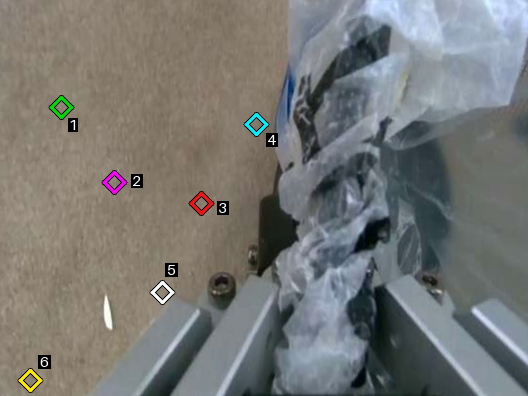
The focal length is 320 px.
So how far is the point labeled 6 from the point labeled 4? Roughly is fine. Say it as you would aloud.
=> thirty-two centimetres
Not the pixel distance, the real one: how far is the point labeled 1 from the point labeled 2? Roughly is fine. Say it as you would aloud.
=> eight centimetres
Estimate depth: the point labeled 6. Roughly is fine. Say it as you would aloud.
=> thirty-three centimetres
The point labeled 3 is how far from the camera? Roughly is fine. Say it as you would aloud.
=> thirty-seven centimetres
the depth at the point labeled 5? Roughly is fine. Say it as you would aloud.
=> thirty-six centimetres
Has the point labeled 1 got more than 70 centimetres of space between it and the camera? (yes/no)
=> no
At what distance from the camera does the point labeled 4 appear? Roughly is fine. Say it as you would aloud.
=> thirty-nine centimetres
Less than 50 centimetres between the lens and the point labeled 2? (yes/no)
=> yes
